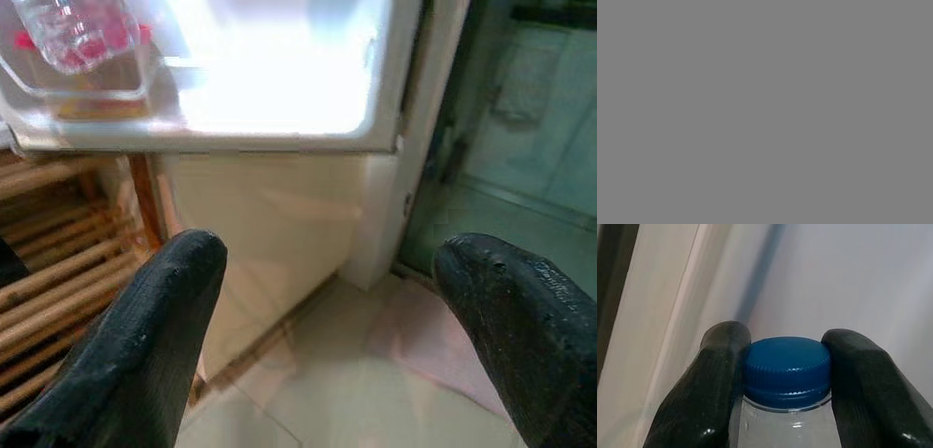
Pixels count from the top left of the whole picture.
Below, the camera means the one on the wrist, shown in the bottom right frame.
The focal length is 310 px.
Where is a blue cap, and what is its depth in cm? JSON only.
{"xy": [787, 369], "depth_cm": 8.2}
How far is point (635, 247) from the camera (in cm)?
15.1
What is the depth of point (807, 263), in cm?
16.1
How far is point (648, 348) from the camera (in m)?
0.16
